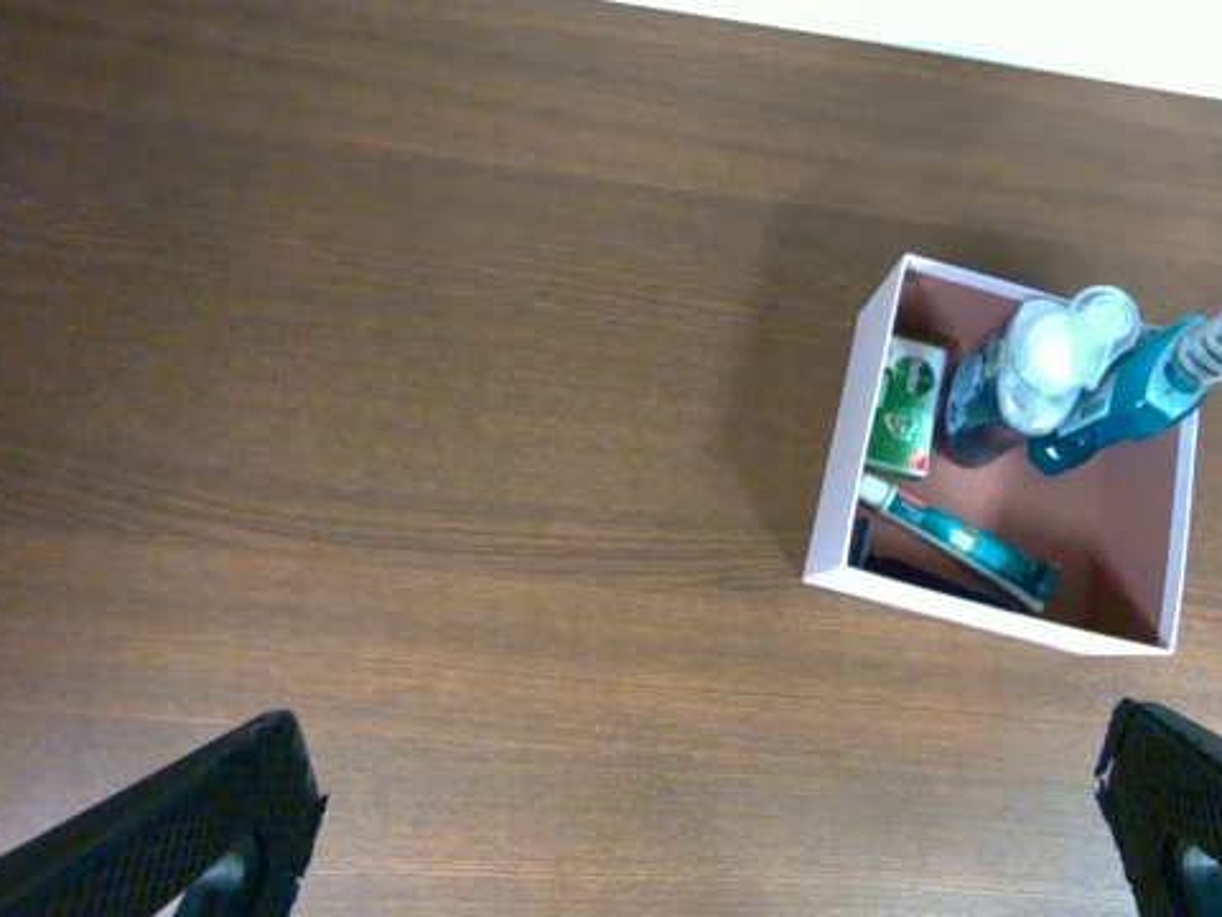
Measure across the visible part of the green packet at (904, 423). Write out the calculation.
True size ≈ 9.1 cm
Opposite edges: (894, 475), (921, 342)
Apparent size = √((921 - 894)² + (475 - 342)²) = 136 px
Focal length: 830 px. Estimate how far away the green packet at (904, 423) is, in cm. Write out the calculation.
Distance from the camera = focal length · true size / apparent size = 830 · 9.1 / 136 = 55.5 cm
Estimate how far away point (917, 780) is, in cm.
50.6
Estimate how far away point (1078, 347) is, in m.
0.423
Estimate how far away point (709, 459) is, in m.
0.536
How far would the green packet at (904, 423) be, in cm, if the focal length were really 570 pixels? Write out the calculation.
Distance from the camera = focal length · true size / apparent size = 570 · 9.1 / 136 = 38.1 cm
